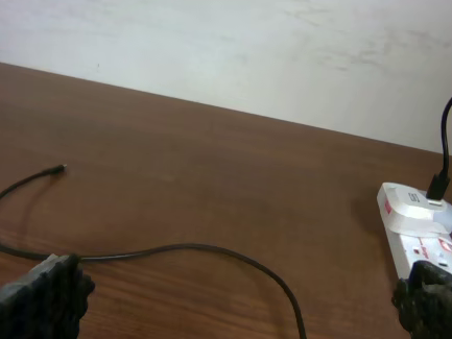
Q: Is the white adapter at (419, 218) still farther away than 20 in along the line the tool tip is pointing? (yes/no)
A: no
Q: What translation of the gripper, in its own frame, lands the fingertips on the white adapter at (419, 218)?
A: 6.8 in right, 5.3 in down, 8.3 in forward
